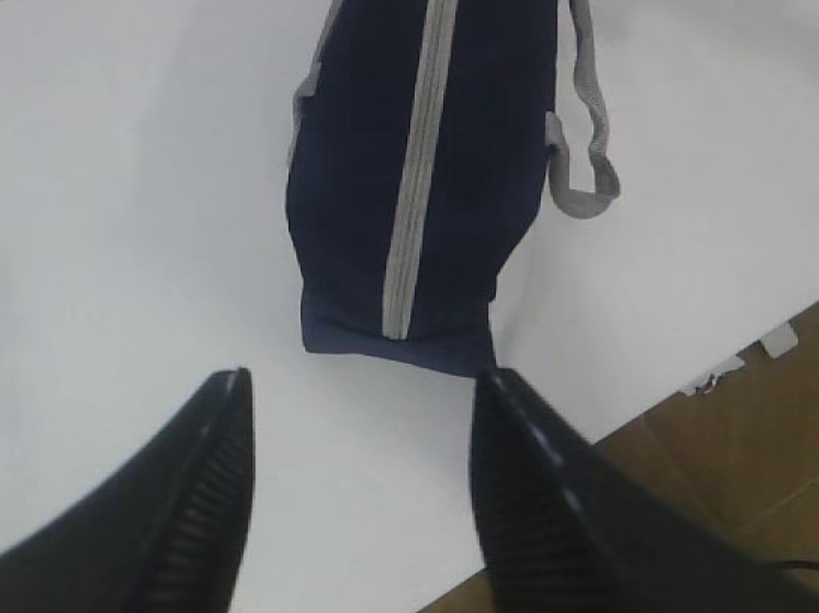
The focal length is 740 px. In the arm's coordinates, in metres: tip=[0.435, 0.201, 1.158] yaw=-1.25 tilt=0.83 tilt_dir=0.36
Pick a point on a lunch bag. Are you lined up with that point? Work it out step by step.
Lunch bag: pixel (433, 117)
Going straight down, the gripper lands at: (373, 553)
Offset right in the picture ≈ 0.030 m
Offset up in the picture ≈ 0.180 m
Picture right, in the arm's axes = (cos(yaw), sin(yaw)) = (cos(-1.25), sin(-1.25)) = (0.315, -0.949)
Picture up, in the arm's axes = (-sin(yaw), cos(yaw)) = (0.949, 0.315)
Move = offset right · picture right + offset up · picture up = 0.030 · (0.315, -0.949) + 0.180 · (0.949, 0.315) = (0.180, 0.028) m
Goal = tip + move = (0.435, 0.201) + (0.180, 0.028) = (0.615, 0.229) m
Distance to move = √(0.180² + 0.028²) = 0.182 m
Lined up (within 0.02 m)? 0.182 ≥ 0.02, so no
